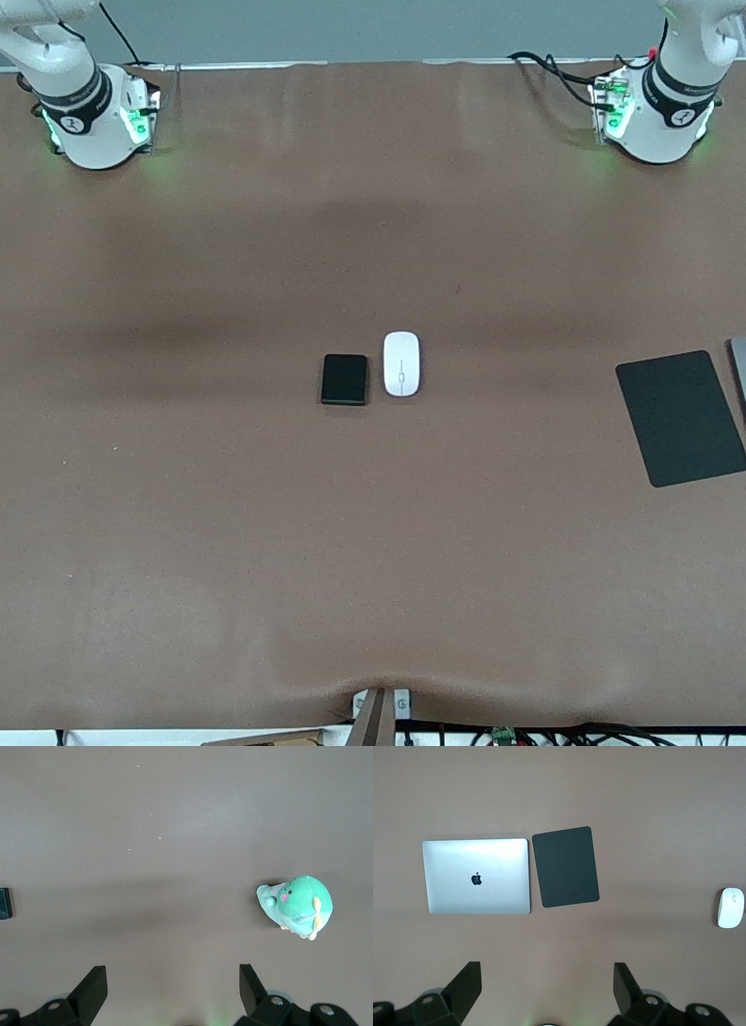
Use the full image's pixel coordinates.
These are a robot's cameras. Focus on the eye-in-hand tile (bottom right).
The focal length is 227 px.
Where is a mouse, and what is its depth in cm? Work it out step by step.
Position in the image: (730, 908)
Edge pixels: (729, 928), (733, 887)
Size in the image = sqrt((733 - 729)^2 + (928 - 887)^2) = 41 px
Real size: about 11.2 cm
Distance from the camera = focal length * real size / size in the image = 227 * 11.2 / 41 = 62.0 cm
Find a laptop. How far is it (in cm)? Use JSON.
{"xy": [478, 876], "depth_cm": 63.9}
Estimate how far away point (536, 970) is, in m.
0.678
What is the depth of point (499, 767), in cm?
60.1
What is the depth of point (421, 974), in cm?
70.2
